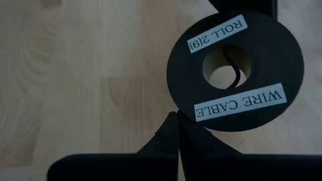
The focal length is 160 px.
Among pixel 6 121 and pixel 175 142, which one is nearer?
pixel 175 142

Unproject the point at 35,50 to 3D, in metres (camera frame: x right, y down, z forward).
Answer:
(-0.115, -0.037, 0.147)

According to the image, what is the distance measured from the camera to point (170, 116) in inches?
3.87

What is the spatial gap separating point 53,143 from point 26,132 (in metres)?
0.021

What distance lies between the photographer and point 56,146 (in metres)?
0.115

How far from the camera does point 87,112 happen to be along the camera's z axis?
130mm

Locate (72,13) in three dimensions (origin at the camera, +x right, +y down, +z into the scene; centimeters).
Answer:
(-9.8, -8.4, 17.6)

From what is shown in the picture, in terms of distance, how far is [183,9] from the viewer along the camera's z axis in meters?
0.217

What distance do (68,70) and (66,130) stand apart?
0.177 feet

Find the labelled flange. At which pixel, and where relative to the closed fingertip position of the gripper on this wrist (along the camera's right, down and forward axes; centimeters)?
[185,109], offset (0.3, -0.8, -1.4)

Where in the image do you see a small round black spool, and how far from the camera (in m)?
(261, 55), 0.086 m

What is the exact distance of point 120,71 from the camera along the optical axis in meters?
0.154

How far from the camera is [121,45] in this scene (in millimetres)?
169

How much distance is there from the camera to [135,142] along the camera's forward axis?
12.7 cm

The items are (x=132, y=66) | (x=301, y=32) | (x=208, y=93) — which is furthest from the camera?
(x=301, y=32)

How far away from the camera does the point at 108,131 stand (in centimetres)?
12.7

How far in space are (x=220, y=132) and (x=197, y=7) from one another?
0.172 metres

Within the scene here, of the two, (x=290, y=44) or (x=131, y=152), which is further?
(x=131, y=152)

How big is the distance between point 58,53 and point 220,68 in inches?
6.40
